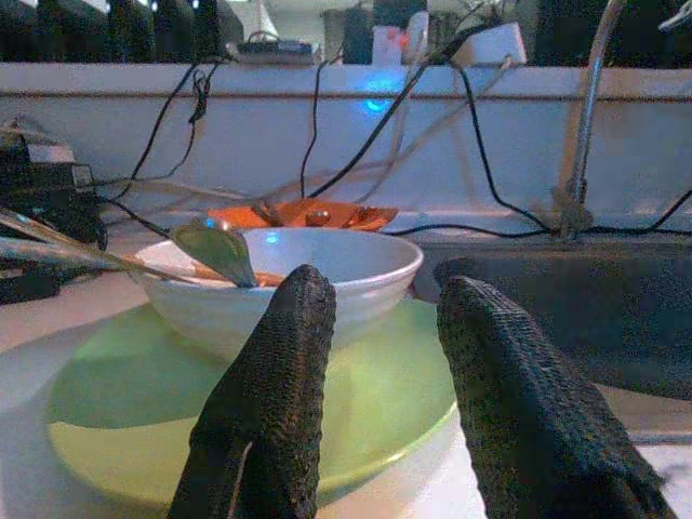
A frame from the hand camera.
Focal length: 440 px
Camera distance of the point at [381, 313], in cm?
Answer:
Approximately 22.6 centimeters.
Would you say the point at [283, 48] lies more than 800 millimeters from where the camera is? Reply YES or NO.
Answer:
NO
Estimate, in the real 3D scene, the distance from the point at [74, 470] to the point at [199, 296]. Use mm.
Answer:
Around 82 millimeters, point to point.
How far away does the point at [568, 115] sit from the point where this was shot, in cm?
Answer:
Roughly 63.4 centimeters.
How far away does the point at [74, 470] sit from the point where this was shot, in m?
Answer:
Depth: 0.169 meters.
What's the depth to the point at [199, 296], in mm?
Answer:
I'd say 195 millimeters.
